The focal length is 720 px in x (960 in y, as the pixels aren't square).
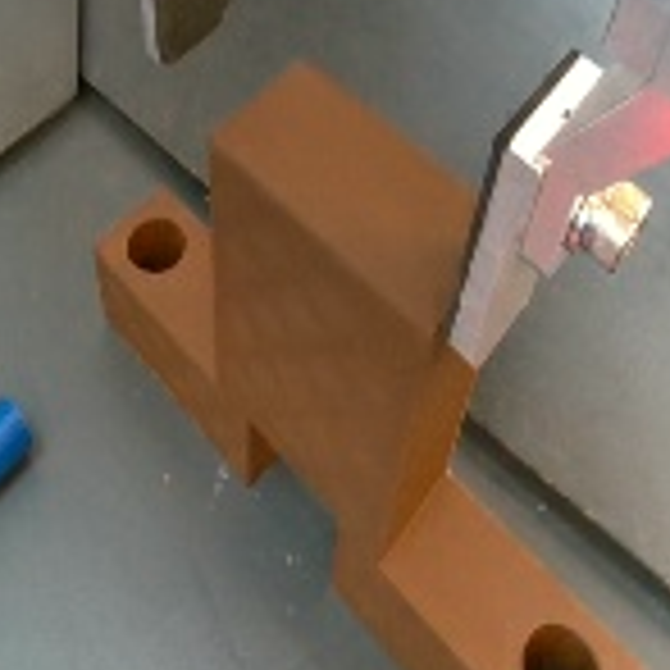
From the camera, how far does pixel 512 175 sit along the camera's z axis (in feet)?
0.357

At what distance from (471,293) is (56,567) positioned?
0.144 m

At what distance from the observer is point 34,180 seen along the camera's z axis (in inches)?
11.01

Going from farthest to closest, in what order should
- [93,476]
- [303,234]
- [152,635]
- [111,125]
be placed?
[111,125] > [93,476] > [152,635] > [303,234]

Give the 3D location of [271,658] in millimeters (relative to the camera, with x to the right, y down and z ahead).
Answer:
(-18, 68, 201)

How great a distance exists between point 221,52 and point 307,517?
0.458 feet

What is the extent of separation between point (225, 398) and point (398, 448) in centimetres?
6.9

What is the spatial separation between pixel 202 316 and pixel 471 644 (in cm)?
10.2

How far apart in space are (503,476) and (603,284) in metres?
0.055

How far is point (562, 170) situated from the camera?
106 millimetres

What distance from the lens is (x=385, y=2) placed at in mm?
246

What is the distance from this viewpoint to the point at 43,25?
286mm

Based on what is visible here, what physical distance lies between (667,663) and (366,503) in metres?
0.103

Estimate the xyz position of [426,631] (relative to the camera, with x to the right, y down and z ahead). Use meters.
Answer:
(0.022, 0.055, 0.182)

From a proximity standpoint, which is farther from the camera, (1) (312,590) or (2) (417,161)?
(1) (312,590)

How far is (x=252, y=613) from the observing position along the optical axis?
0.206 metres

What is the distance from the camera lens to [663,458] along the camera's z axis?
21.6 cm

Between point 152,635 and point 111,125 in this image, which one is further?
point 111,125

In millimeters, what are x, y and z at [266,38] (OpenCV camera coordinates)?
(-26, -84, 265)

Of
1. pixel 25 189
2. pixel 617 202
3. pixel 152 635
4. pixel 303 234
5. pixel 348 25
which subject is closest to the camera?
pixel 617 202

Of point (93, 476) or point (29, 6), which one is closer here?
point (93, 476)

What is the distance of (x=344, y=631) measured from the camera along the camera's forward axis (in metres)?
0.207

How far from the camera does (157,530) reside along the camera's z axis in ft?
0.705
